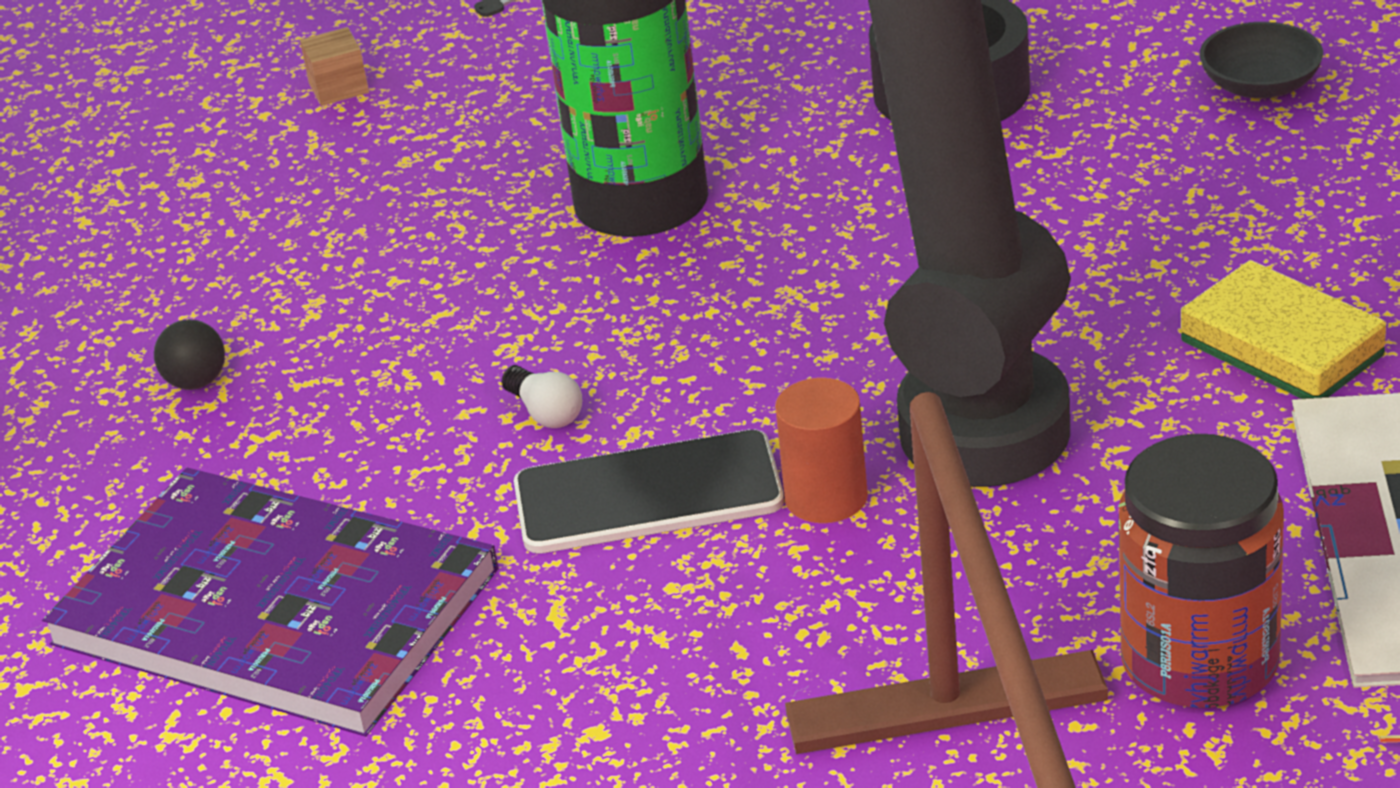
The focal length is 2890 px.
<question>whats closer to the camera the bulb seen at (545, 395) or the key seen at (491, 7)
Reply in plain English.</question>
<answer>Measured from the camera, the closer of the bulb seen at (545, 395) and the key seen at (491, 7) is the bulb.</answer>
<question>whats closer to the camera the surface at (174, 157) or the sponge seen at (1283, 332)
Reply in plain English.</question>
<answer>Measured from the camera, the closer of the surface at (174, 157) and the sponge seen at (1283, 332) is the sponge seen at (1283, 332).</answer>
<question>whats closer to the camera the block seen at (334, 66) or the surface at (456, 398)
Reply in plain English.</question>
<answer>Measured from the camera, the closer of the block seen at (334, 66) and the surface at (456, 398) is the surface at (456, 398).</answer>
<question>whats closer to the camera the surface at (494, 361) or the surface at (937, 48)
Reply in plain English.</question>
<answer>Measured from the camera, the closer of the surface at (494, 361) and the surface at (937, 48) is the surface at (937, 48).</answer>
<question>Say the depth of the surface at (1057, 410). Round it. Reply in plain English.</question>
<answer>Judging by eye, the surface at (1057, 410) is 1.6 m from the camera.</answer>
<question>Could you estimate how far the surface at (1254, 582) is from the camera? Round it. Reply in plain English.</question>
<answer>The distance between the camera and the surface at (1254, 582) comes out to 1.4 m.</answer>
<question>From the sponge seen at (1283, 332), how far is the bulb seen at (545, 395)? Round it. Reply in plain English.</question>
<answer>distance from the sponge seen at (1283, 332) to the bulb seen at (545, 395) is roughly 0.4 m</answer>
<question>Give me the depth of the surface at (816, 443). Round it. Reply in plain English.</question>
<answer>The surface at (816, 443) appears at a camera distance of 1.6 m.</answer>
